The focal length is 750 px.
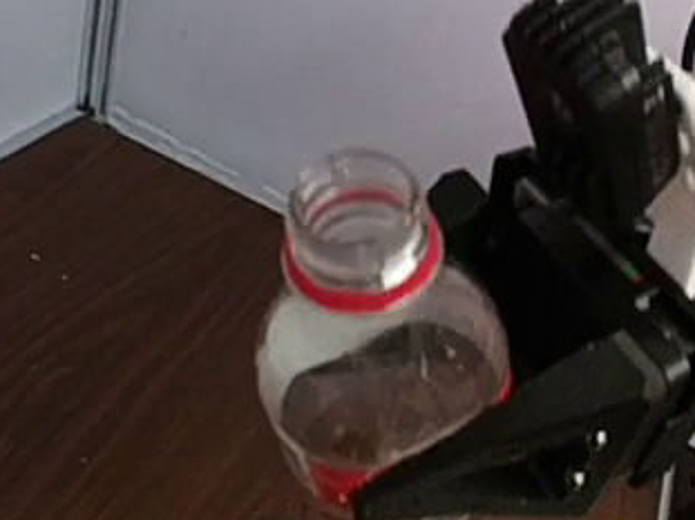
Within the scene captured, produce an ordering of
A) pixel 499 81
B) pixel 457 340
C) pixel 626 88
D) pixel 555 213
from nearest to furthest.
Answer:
pixel 626 88 → pixel 457 340 → pixel 555 213 → pixel 499 81

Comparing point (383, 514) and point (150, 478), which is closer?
point (383, 514)

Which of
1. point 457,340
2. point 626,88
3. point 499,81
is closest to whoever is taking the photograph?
point 626,88

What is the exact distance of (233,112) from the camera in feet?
2.615

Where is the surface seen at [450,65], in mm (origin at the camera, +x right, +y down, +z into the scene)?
(97, -178, 676)

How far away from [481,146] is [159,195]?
0.318 m

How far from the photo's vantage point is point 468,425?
0.584 ft

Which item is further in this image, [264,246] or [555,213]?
[264,246]

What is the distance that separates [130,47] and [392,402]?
29.27 inches

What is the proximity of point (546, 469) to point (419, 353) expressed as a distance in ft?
0.227

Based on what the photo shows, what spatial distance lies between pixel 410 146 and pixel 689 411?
1.858 feet

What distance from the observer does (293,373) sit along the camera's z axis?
16.8 centimetres

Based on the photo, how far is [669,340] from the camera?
0.178 meters

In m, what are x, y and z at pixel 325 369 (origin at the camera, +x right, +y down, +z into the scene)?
(-0.005, 0.024, 0.164)

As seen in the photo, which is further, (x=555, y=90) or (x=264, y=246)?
(x=264, y=246)

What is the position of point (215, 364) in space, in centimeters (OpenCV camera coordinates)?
(-10.3, 8.3, 58.2)

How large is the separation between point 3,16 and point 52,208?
0.198m

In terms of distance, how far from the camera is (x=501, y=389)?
182 millimetres

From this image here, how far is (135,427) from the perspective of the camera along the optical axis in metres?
0.515

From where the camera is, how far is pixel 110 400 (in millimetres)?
526

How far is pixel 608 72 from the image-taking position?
0.141 metres

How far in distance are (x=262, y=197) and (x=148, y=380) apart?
286 millimetres

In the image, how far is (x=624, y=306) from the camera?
7.41 inches
